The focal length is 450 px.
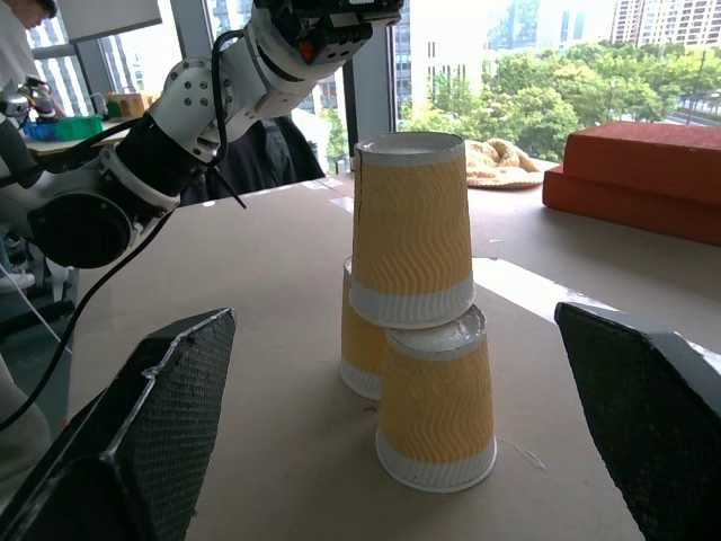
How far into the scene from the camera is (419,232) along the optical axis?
7.87 inches

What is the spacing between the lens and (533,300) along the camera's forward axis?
1.275 feet

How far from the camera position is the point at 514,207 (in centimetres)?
60.9

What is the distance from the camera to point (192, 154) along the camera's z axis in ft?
1.115

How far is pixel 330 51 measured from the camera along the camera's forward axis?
26.7cm

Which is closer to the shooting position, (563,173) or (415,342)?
(415,342)

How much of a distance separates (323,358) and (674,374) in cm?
29.0

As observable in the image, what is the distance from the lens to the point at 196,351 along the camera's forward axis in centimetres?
8.0

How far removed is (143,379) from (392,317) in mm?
157

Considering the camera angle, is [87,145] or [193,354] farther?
[87,145]

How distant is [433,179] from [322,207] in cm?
50.3

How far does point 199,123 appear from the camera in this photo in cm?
32.8

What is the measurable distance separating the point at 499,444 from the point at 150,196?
11.85 inches

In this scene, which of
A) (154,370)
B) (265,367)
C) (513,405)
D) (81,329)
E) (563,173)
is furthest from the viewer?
(563,173)

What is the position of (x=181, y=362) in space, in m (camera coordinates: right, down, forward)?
(-0.029, 0.016, 0.075)

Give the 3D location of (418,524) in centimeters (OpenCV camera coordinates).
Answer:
(3.0, 12.2, 21.1)

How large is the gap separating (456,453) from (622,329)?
168 millimetres

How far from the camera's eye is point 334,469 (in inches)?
9.68

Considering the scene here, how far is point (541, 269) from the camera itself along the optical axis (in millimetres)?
438

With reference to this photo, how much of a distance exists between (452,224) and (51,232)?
29.2 cm

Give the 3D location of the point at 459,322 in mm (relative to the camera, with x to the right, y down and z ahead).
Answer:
(53, 27, 228)

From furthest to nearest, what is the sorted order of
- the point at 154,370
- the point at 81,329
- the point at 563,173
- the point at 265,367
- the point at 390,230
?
the point at 563,173 → the point at 81,329 → the point at 265,367 → the point at 390,230 → the point at 154,370

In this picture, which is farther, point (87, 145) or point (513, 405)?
point (87, 145)
